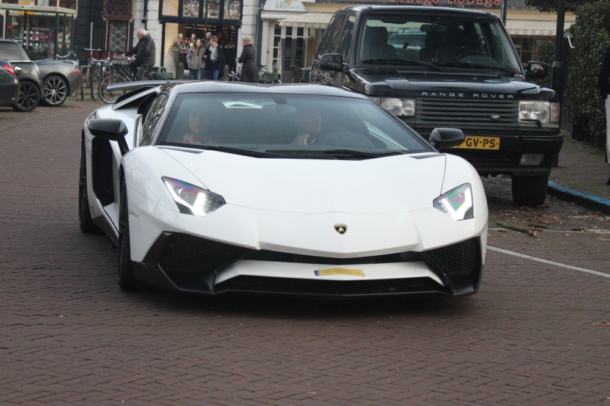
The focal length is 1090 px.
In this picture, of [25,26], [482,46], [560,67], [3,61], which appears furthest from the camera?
[25,26]

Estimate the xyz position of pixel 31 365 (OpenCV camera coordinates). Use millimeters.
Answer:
(-1206, 716, 4830)

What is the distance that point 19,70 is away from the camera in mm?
22801

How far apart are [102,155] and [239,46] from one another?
48138 millimetres

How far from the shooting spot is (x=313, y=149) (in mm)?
6572

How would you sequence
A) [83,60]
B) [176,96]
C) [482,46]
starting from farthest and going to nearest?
[83,60]
[482,46]
[176,96]

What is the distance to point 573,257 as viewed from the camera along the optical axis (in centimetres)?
843

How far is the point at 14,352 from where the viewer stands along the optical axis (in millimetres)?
5032

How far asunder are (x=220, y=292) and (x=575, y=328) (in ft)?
6.34

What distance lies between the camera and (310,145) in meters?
6.65

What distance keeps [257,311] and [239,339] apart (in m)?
0.63

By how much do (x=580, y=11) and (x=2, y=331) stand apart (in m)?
16.4

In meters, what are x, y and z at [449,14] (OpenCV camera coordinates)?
(1.58, -2.07, 12.01)

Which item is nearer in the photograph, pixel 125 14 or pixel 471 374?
pixel 471 374

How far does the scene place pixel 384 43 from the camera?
1183cm

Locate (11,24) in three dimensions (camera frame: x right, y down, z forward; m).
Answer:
(-8.89, -5.42, 33.08)

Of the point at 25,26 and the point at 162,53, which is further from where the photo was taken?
the point at 162,53

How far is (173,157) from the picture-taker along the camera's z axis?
20.3 ft

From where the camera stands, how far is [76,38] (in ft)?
188

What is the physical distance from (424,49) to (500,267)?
4500 millimetres

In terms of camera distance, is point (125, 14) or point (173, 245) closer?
point (173, 245)

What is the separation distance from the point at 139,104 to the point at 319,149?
2406mm

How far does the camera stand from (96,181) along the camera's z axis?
308 inches
